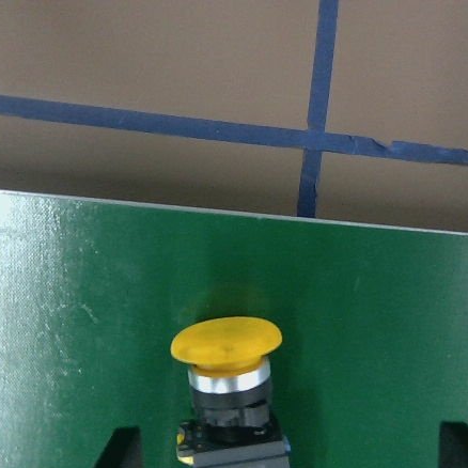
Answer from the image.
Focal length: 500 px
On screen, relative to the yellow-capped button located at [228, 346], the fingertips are lower.
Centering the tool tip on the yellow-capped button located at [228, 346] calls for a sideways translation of 1.9cm to the left.
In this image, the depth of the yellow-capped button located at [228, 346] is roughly 17.3cm.
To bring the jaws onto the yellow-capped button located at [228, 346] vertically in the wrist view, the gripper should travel 2.5cm up.
